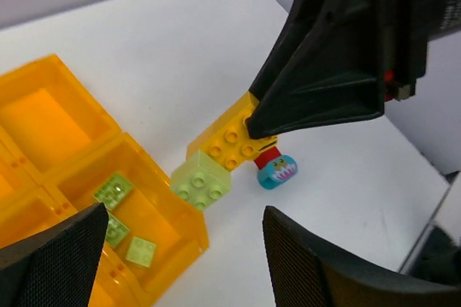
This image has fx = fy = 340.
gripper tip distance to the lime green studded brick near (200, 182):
80 mm
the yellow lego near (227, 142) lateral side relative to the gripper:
right
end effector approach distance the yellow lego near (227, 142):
82 mm
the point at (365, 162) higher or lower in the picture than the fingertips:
higher
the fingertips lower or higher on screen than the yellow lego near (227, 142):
lower
